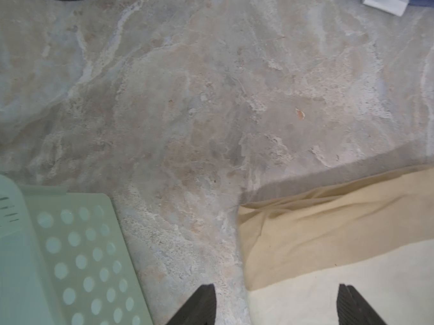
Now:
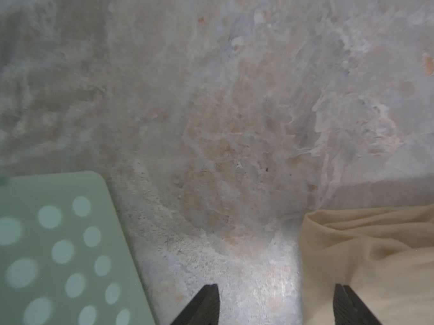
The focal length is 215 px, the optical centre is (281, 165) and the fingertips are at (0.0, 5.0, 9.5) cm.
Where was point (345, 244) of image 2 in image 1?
[258, 215]
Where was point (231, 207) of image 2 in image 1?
[194, 207]
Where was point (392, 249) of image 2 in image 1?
[281, 212]
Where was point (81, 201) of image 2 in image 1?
[98, 209]
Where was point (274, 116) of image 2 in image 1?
[216, 149]
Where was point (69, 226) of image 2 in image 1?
[93, 223]
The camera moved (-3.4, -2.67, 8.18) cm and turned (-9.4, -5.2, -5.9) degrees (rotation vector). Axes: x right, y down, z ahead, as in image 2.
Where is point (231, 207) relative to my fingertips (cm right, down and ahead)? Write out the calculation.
Match in image 1: (194, 207)
Lens distortion: small
Corrected for the turn = (194, 207) rotated by (9.4, 5.2, 5.9) degrees = (215, 163)
Shift in y = 163 − 207 = -44 px
Pixels from centre = 163 − 165 = -2 px
Depth = (focal length × move down − pixels from centre × move ahead) ÷ shift = (215 × (-2.67) − (-2) × 8.18) ÷ (-44) = (-574.05 − (-16.36)) ÷ (-44) = -557.69 ÷ (-44) = 12.7 cm
Right of the camera ≈ -2.9 cm
Down from the camera ≈ 2.3 cm
Offset = (right, down, depth) − fingertips = (-2.9, 2.3, 12.7) − (0.0, 5.0, 9.5) = (-2.9, -2.7, 3.2) cm
If I closed now, would that point be between the fingertips? no
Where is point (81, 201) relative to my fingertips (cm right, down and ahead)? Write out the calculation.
Match in image 1: (98, 209)
Lens distortion: small
Corrected for the turn = (98, 209) rotated by (9.4, 5.2, 5.9) degrees = (130, 155)
Shift in x = 130 − 81 = 49 px
Pixels from centre = 130 − 281 = -151 px
Depth = (focal length × move right − pixels from centre × move ahead) ÷ shift = (215 × (-3.4) − (-151) × 8.18) ÷ 49 = (-731 − (-1235.18)) ÷ 49 = 504.18 ÷ 49 = 10.3 cm
Right of the camera ≈ -9.5 cm
Down from the camera ≈ 1.6 cm
Offset = (right, down, depth) − fingertips = (-9.5, 1.6, 10.3) − (0.0, 5.0, 9.5) = (-9.5, -3.4, 0.8) cm
If I closed now, would that point be between the fingertips? no
